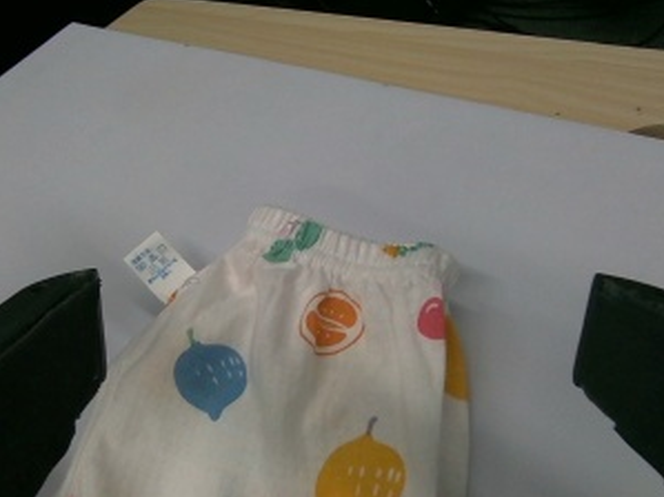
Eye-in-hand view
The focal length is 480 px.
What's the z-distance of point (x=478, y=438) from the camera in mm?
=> Approx. 167 millimetres
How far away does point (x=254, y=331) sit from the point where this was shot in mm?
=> Approx. 190 millimetres
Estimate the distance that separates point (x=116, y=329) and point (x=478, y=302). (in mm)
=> Approx. 168 millimetres
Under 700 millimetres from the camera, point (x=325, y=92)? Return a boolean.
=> True
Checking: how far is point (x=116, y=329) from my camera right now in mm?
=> Approx. 230 millimetres
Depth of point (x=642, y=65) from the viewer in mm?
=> Approx. 294 millimetres
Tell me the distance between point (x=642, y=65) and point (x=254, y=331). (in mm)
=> Approx. 273 millimetres
